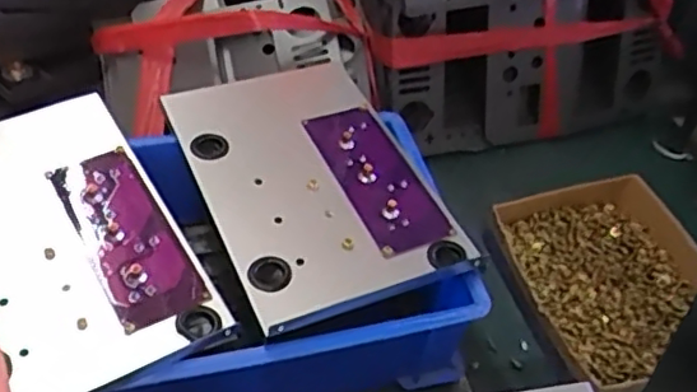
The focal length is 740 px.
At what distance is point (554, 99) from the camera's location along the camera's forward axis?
0.66m

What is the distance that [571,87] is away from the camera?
0.66m

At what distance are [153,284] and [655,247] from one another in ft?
1.21

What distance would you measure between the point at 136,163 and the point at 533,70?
343 mm

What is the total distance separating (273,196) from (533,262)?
204mm

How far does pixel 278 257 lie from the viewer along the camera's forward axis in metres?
0.45

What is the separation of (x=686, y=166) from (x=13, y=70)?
61.8cm

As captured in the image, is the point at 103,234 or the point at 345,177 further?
the point at 345,177

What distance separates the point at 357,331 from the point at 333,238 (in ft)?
0.22

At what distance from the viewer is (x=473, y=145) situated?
26.50 inches

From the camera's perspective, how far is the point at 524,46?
0.62m

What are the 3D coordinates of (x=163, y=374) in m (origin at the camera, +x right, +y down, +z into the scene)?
(-0.102, 0.099, 0.407)

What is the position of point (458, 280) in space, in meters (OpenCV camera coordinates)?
(0.068, 0.052, 0.455)

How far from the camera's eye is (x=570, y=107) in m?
0.67

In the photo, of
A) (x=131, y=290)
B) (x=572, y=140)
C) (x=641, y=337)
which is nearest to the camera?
(x=131, y=290)

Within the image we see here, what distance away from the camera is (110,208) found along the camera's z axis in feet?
1.56

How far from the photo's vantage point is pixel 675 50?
0.64 m

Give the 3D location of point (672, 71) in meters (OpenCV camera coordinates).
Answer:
(0.293, -0.112, 0.666)

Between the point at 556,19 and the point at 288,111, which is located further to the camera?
the point at 556,19

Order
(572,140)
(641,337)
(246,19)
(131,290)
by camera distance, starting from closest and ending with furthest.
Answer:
(131,290) → (641,337) → (246,19) → (572,140)

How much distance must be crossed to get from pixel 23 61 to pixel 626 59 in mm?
543

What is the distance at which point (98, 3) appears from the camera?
2.218 ft
